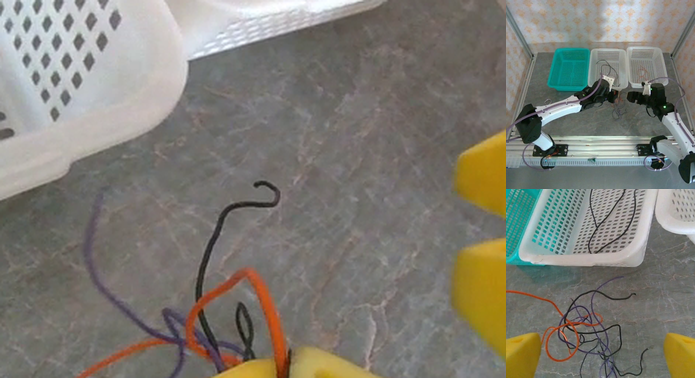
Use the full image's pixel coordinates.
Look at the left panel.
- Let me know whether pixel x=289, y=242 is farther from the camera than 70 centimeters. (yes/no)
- No
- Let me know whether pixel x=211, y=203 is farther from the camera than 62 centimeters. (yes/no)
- No
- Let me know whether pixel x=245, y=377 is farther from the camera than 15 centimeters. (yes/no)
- No
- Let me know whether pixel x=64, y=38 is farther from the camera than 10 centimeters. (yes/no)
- Yes
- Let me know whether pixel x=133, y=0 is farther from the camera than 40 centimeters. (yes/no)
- No
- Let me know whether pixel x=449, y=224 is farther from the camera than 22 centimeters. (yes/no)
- Yes
